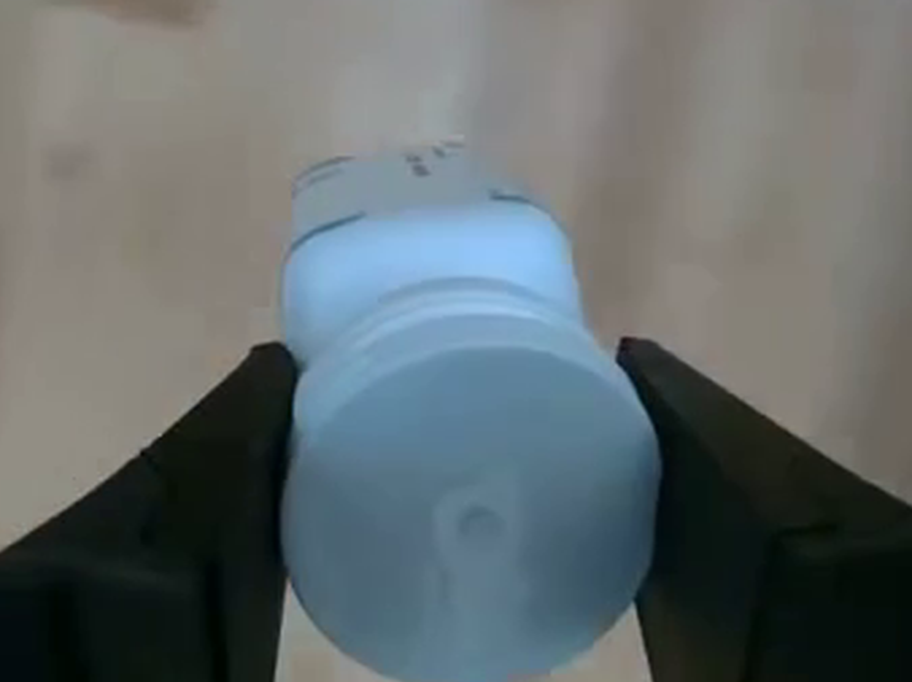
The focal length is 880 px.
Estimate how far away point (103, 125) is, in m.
0.28
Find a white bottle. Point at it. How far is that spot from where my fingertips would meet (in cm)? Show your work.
Where the fingertips would meet: at (428, 387), depth ≈ 10.9 cm
White bottle: at (470, 502), depth ≈ 8.4 cm
Ahead = object depth - fingertip depth = 8.4 - 10.9 = -2.5 cm
Right of the fingertips ≈ 0.2 cm
Down from the fingertips ≈ 0.7 cm
Straight-line distance = √(ahead² + right² + down²) = √((-2.5)² + 0.2² + 0.7²) = 2.6 cm
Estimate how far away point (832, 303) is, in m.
0.33
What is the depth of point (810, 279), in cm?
32.9
